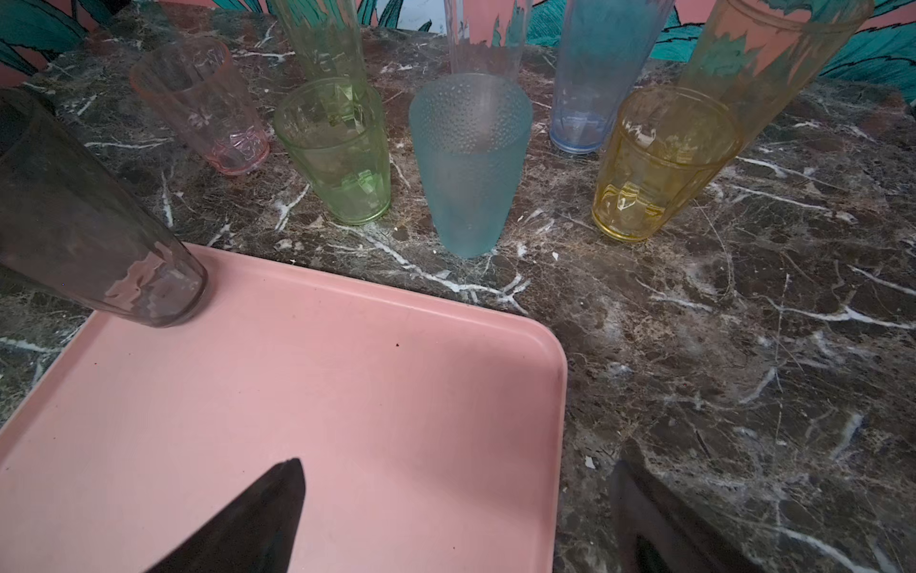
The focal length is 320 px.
| Up or down in image to aim the jaws at the frosted teal tumbler at (x=481, y=165) | up |
| planar fingertip move to the tall amber tumbler at (x=761, y=50) | right by 0.20 meters, up by 0.13 meters |
| the frosted teal tumbler at (x=481, y=165) lateral offset relative to the gripper | right by 0.02 meters |
| left or right from the gripper to the tray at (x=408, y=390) | left |
